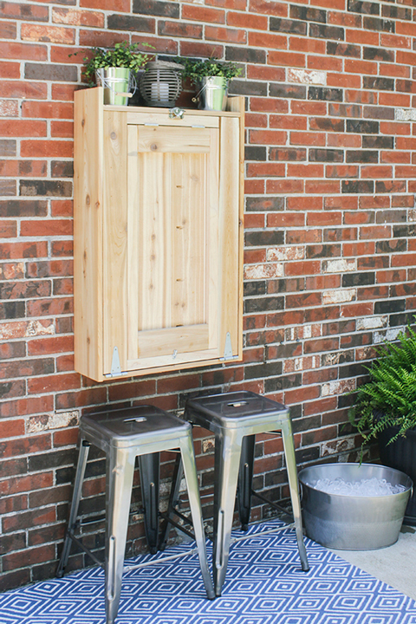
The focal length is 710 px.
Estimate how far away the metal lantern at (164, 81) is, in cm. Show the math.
Opposite edges: (161, 60), (161, 107)
True size: about 18.5 cm
Size in the image = 107 - 60 = 47 px
Distance from the camera = focal length * true size / size in the image = 710 * 18.5 / 47 = 279.5 cm
